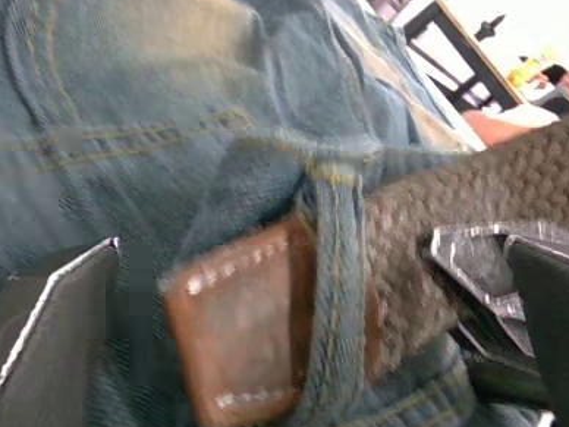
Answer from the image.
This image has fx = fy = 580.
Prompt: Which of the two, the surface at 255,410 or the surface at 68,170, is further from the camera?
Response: the surface at 68,170

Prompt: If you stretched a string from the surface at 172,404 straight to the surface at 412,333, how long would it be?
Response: 4.7 centimetres

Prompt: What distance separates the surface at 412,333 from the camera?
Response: 11.3 centimetres

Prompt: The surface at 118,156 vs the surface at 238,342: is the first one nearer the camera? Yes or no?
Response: no

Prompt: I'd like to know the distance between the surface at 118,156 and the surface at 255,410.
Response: 6.9 centimetres

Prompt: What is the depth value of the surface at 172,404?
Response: 10.2 centimetres

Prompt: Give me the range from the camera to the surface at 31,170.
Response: 11.5 centimetres

